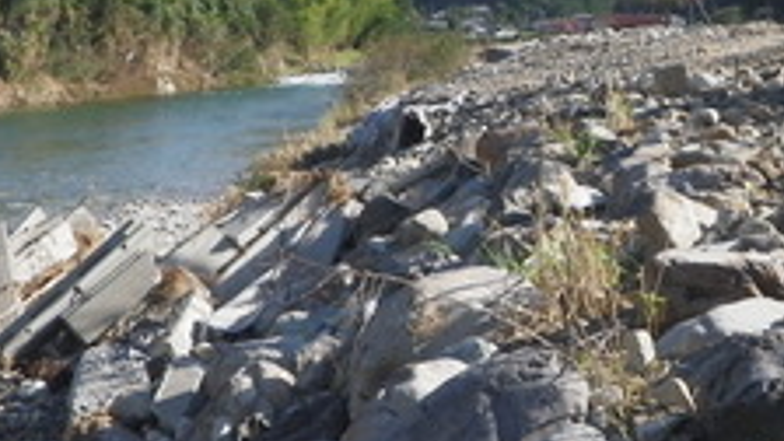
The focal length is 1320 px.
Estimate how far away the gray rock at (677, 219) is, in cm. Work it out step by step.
Edge pixels: (638, 219), (717, 219)
Real size ≈ 23.0 cm
Apparent size = 717 - 638 = 79 px
Depth = focal length × real size / apparent size = 1320 × 23.0 / 79 = 384.3 cm
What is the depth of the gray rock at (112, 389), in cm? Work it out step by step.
Edge pixels: (102, 342), (102, 420)
Real size ≈ 27.0 cm
Apparent size = 420 - 342 = 78 px
Depth = focal length × real size / apparent size = 1320 × 27.0 / 78 = 456.9 cm
